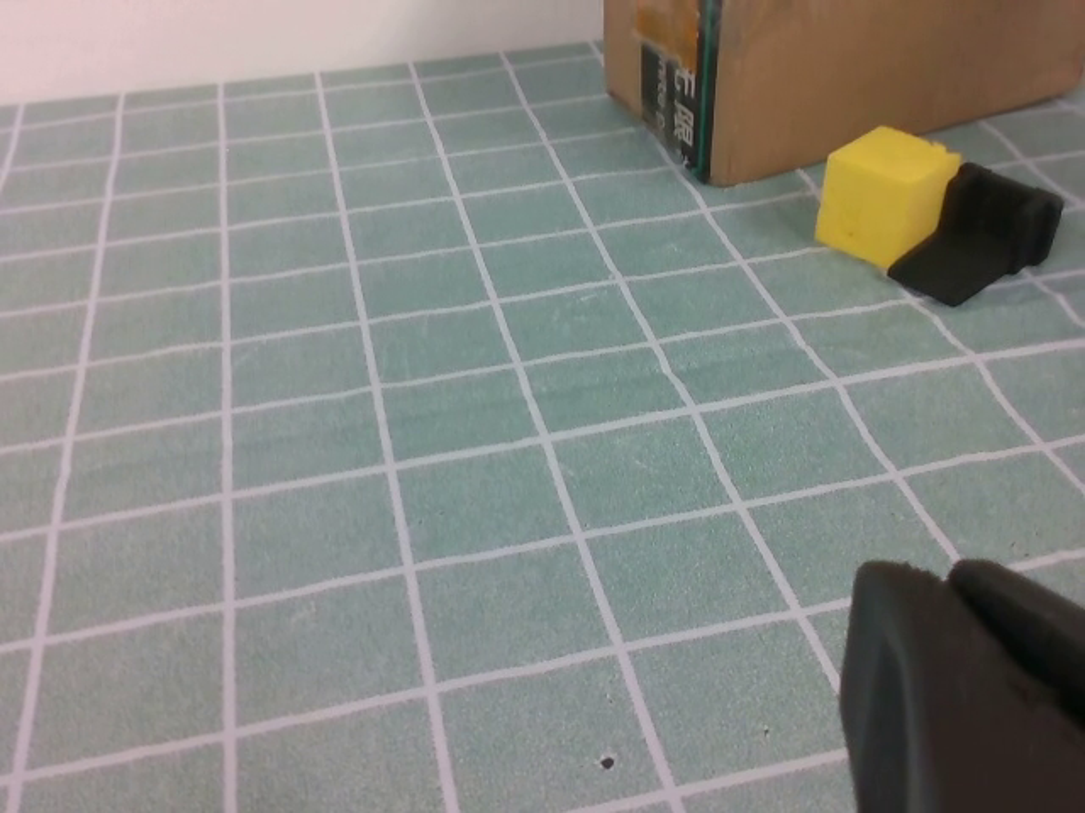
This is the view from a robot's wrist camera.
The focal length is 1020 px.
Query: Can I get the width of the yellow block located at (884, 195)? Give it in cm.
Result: About 4.5cm across.
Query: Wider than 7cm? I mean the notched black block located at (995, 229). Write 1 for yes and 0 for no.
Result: 0
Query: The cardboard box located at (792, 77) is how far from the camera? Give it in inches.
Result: About 17.0in from the camera.
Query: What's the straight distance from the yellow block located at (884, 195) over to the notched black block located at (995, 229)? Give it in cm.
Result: Around 4.3cm, point to point.
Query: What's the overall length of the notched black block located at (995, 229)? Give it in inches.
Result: I'd say 2.0in.
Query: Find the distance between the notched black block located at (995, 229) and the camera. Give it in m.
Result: About 0.381m.
